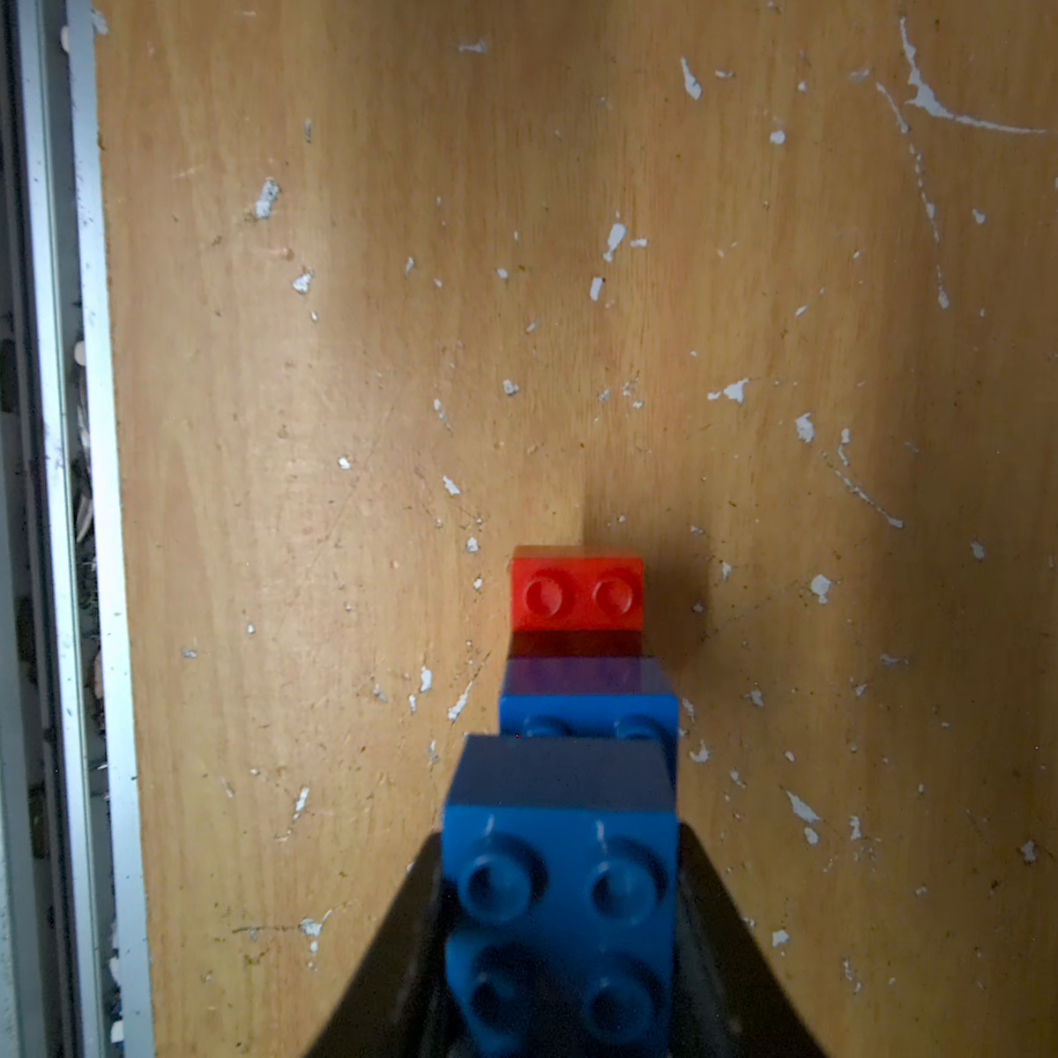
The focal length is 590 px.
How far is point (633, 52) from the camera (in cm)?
18.0
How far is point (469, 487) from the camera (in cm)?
19.4
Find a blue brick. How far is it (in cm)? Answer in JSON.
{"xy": [560, 843], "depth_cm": 7.2}
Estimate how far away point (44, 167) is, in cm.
20.3
